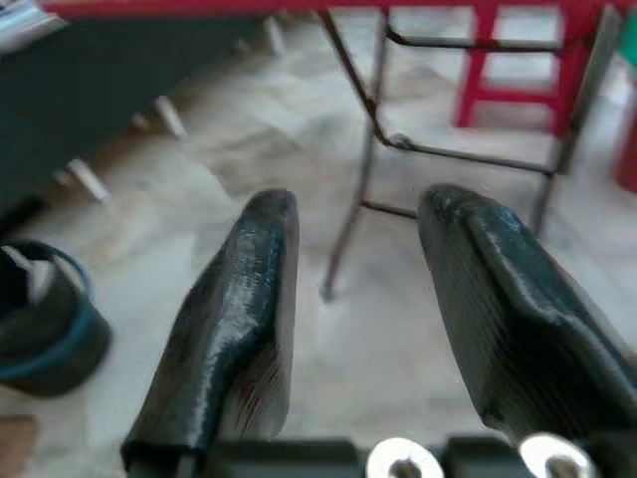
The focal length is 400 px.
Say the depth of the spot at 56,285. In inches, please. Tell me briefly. Depth: 34.4 in.
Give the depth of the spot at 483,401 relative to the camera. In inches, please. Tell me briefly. Roughly 2.9 in.
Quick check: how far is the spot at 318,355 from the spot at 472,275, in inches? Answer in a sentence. That's roughly 34.1 in.
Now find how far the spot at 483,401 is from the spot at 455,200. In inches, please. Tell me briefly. roughly 1.5 in
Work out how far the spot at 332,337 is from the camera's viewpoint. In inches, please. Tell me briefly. Close to 36.0 in.
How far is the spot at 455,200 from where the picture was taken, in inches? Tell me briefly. Looks like 3.1 in.
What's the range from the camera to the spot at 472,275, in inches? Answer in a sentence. It's 2.7 in away.
